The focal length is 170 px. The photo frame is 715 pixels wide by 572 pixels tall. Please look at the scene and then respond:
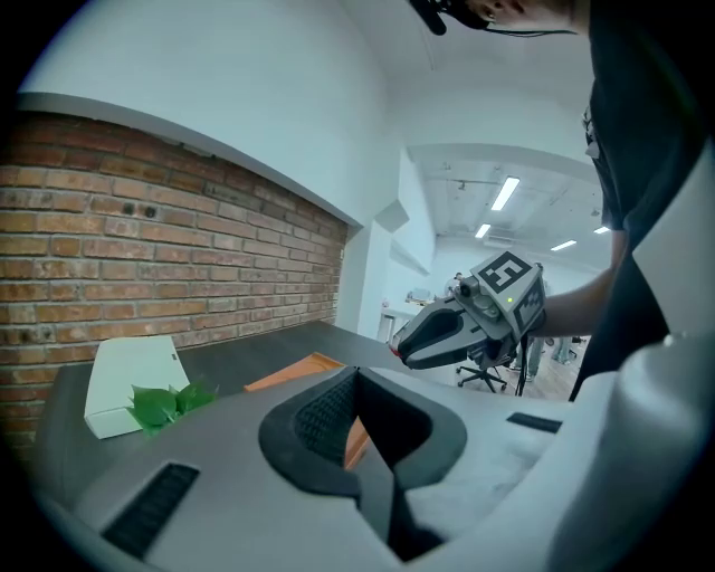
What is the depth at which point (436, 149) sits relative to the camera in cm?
104.0

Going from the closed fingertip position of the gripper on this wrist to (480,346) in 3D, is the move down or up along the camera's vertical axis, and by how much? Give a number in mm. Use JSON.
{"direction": "down", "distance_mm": 20}

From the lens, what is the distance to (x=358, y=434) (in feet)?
0.896

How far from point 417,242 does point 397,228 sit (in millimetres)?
1647

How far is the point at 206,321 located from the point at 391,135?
5.317ft

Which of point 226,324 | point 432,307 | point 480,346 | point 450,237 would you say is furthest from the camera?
point 450,237

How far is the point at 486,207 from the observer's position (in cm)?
342.1

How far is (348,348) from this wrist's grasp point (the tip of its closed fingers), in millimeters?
693

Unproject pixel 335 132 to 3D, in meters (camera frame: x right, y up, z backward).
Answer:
(-0.119, 0.827, -0.721)

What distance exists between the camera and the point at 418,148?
3.533 ft

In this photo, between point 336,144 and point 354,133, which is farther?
point 354,133

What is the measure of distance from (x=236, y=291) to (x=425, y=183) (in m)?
3.730

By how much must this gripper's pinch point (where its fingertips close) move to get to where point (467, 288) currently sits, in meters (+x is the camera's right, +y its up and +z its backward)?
(0.136, 0.049, -0.089)

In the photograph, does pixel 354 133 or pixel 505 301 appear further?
pixel 354 133

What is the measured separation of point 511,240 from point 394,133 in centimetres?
576.1

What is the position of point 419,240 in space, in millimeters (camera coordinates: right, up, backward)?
(1178, 857, -3061)

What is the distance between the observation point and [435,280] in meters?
5.320

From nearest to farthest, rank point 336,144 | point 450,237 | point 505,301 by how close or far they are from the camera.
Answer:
point 505,301 < point 336,144 < point 450,237

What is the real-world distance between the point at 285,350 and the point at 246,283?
32.3 cm

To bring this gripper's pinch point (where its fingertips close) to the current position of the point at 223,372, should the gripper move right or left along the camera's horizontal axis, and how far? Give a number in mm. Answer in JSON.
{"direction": "left", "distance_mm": 413}

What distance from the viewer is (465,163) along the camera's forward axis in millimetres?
2151

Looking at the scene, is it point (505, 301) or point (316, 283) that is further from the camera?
point (316, 283)

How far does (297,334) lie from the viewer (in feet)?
2.615

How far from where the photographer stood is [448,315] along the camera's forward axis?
0.716 feet

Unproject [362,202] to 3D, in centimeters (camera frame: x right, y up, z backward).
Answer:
(3.2, 56.0, -107.2)

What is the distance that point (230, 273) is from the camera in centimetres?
56.7

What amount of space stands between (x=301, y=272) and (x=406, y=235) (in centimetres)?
175.9
